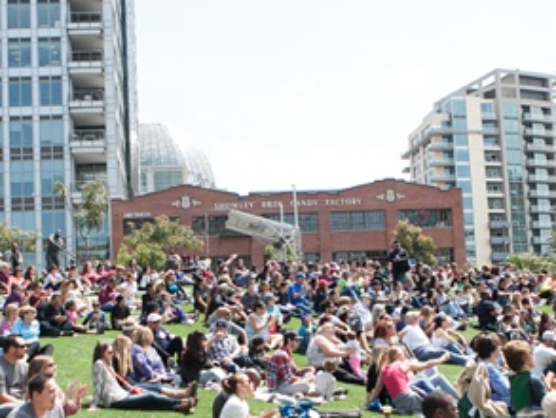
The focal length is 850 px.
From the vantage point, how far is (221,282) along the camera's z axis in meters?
29.7

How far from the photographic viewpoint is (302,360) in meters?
18.6

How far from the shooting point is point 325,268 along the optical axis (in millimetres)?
37515

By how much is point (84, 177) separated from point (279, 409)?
224ft

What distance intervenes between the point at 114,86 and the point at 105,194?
14.1m

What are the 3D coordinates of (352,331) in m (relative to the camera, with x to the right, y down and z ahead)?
(1.65, 2.77, 19.07)

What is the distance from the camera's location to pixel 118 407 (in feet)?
40.0

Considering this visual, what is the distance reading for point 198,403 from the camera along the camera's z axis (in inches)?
507

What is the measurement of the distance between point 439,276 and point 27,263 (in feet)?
153

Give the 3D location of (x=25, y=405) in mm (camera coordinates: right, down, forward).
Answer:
(-2430, 1890, 7973)

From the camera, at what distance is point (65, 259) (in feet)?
233

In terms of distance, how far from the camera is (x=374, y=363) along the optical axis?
13.7 m

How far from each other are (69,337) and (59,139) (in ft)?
192

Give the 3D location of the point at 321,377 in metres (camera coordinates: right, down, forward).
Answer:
(0.71, 2.79, 13.97)

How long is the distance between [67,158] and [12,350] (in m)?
67.6

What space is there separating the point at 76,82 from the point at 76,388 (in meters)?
71.4

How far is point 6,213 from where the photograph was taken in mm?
75167

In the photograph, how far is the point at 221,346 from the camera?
1570 centimetres
